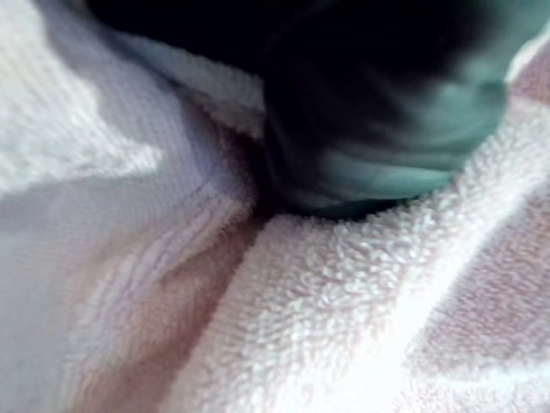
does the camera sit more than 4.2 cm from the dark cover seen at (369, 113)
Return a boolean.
True

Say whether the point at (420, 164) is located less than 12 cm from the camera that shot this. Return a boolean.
True

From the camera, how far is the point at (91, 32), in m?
Roughly 0.089 m

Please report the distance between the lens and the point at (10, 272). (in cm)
Roughly 10.0 cm

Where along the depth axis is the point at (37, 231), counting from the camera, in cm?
Roughly 10.3 cm

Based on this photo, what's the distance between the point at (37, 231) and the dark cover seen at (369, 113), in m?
Roughly 0.129 m

